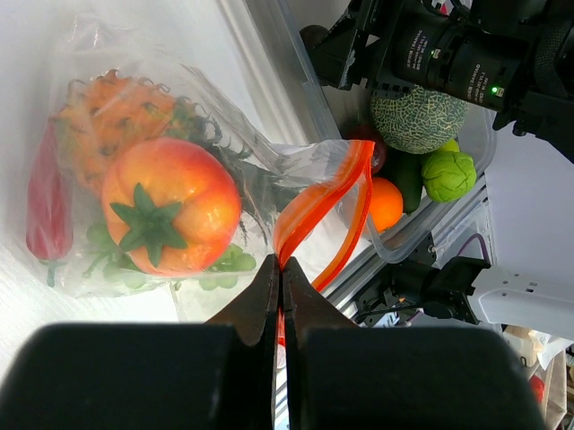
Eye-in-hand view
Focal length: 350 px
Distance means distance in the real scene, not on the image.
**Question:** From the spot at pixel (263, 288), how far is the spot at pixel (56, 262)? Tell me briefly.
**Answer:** It's about 0.281 m.

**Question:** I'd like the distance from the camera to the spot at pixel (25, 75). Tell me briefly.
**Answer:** 0.276 m from the camera.

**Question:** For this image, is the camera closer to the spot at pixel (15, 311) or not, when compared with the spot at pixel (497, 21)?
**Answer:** No.

